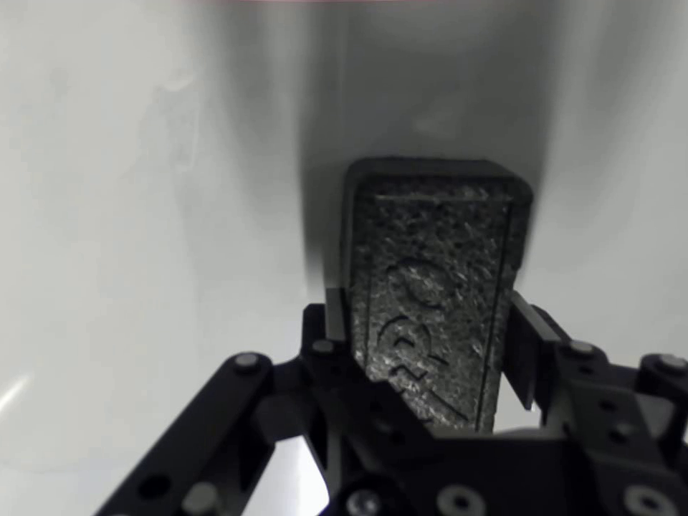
what is distance of pixel [402, 69] to the camera -> 142 mm
what is distance of pixel [526, 350] to the camera -> 137 mm
Looking at this photo, what's the depth of pixel [149, 204]? -> 152 mm
Is the gap between the camera and pixel [676, 344] smaller than 360 mm? -> yes
Pick the farther one: pixel [443, 263] or pixel [180, 291]. -> pixel [180, 291]
I'm wondering how far pixel [676, 344] is from pixel [402, 69]. -> 136 mm
How far into the scene is pixel [394, 137], counting from the camera? -> 149 mm
